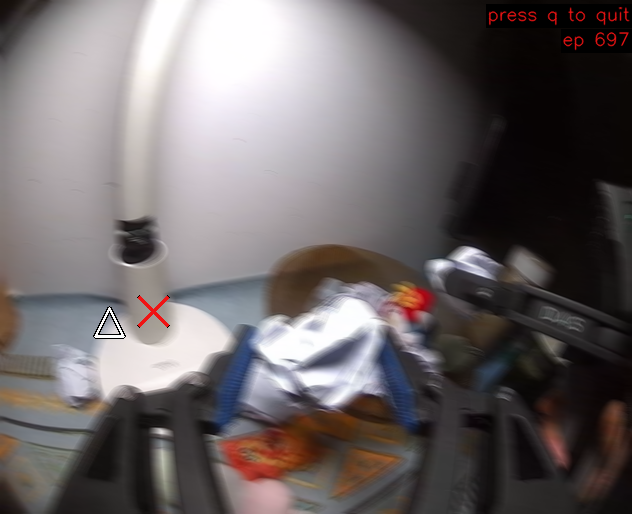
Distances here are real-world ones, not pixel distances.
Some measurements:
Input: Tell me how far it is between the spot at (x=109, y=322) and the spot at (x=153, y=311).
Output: 104 millimeters.
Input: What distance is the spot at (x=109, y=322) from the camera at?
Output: 216 millimeters.
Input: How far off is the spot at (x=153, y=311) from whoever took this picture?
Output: 191 millimeters.
